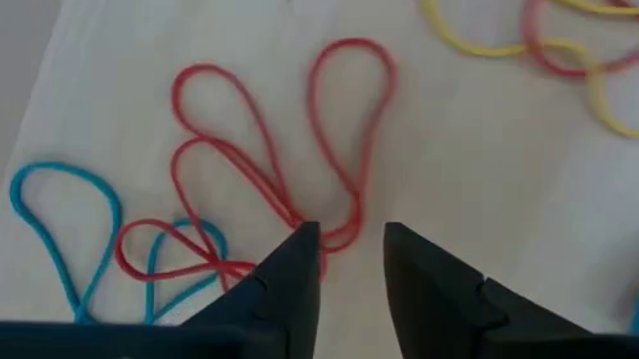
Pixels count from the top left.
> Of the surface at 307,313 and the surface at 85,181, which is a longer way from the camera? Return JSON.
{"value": "surface at 85,181"}
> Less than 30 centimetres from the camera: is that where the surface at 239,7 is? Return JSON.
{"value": true}
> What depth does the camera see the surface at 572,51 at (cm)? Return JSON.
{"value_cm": 15}
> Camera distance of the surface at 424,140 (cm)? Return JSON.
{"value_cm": 15}
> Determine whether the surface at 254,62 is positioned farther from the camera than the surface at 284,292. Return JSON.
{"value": true}
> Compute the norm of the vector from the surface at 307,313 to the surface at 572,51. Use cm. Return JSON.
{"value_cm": 14}
